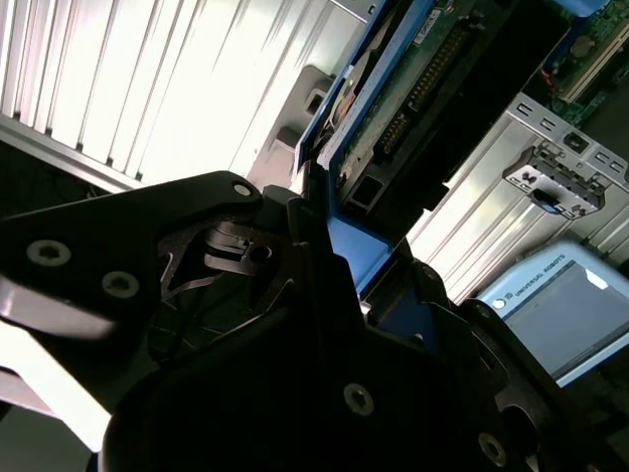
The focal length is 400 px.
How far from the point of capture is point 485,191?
505mm

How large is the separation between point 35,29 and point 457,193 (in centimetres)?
52.9

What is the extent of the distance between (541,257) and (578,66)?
8.98 inches

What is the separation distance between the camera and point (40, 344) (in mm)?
66

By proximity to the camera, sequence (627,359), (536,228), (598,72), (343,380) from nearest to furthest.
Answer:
(343,380)
(598,72)
(536,228)
(627,359)

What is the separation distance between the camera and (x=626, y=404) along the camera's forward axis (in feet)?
6.046

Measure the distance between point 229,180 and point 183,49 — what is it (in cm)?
39.7

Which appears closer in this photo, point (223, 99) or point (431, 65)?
point (431, 65)

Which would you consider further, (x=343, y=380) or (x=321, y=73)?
(x=321, y=73)

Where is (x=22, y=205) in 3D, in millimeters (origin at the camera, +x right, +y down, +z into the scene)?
(-1107, -115, 1497)

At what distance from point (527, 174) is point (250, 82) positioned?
30.8cm

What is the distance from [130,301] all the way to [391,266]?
0.091 meters

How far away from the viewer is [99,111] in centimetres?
48.0

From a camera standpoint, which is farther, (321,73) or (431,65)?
(321,73)

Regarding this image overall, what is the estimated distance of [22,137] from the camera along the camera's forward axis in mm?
499

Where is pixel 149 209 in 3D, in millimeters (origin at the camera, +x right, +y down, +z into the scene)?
(-37, -6, 89)

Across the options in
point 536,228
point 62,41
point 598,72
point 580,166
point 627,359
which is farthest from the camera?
point 627,359

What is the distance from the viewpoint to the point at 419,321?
0.107 metres

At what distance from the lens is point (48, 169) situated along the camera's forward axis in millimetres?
1425

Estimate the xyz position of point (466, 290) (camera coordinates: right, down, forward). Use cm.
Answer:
(22.3, 8.0, 58.3)

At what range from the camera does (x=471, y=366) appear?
0.090 meters

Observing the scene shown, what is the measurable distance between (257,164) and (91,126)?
0.694ft

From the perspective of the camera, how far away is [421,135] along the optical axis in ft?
0.388
